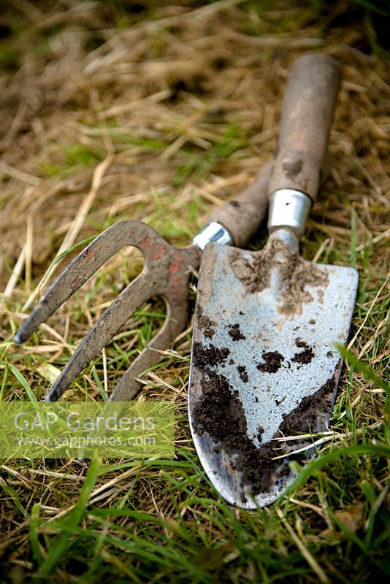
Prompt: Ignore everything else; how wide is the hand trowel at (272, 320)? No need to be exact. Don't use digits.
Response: Eighty-three millimetres

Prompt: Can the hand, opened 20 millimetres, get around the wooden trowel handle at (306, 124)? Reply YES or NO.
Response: NO

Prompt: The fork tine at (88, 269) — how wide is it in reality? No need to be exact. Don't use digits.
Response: Twelve millimetres

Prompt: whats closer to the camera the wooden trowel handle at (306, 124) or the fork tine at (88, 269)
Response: The fork tine

